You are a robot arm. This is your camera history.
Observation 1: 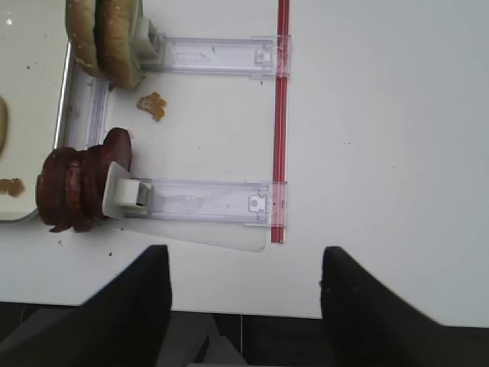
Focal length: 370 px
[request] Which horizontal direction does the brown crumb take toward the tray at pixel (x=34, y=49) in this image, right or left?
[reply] left
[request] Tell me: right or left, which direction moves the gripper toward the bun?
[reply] left
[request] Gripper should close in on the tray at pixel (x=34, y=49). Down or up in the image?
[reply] up
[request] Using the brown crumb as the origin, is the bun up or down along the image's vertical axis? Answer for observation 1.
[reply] up
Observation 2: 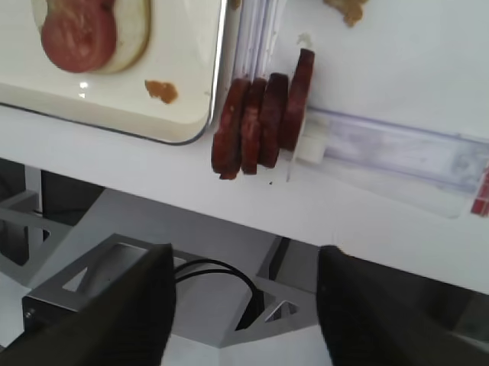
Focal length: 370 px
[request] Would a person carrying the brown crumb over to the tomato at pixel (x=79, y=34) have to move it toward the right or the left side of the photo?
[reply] left
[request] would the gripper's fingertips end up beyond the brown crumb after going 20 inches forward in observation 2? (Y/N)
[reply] Y.
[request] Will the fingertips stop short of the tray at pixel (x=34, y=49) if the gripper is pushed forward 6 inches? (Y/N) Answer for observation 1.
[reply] Y.
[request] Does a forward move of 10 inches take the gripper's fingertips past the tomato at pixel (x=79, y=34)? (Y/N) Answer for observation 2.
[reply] Y.
